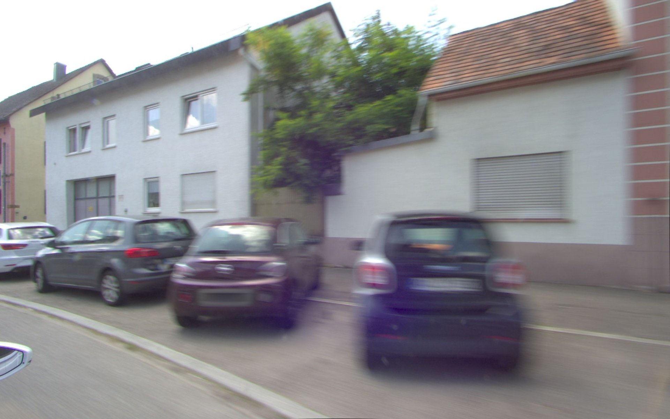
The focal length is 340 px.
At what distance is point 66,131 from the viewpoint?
1773cm

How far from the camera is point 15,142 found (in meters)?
21.4

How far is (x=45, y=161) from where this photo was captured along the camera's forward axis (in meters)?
22.6

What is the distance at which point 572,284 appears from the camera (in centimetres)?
698

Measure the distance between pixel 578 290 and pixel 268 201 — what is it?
859cm

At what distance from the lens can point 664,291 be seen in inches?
246

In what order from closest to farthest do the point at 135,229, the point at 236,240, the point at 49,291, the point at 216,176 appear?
the point at 236,240
the point at 135,229
the point at 49,291
the point at 216,176

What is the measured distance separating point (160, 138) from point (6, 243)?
6488 millimetres

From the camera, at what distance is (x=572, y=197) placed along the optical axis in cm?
699

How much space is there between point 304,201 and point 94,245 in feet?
15.9

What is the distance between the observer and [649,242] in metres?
6.39

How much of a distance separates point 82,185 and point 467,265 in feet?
66.9

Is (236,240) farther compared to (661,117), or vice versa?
(661,117)

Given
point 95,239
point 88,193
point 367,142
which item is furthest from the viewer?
point 88,193

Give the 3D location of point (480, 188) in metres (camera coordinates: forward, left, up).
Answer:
(7.90, -3.34, 0.61)

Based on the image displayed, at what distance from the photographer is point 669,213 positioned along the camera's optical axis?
6237 mm

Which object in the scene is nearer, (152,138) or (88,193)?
(152,138)

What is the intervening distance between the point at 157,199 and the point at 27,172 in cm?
1440

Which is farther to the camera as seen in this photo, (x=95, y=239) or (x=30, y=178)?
(x=30, y=178)

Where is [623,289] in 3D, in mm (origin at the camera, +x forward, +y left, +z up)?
(6561, -5505, -1354)

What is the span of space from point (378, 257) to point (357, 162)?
634 cm

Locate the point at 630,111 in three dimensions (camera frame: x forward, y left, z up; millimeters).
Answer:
(6585, -5661, 1928)

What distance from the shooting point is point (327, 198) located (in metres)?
9.93
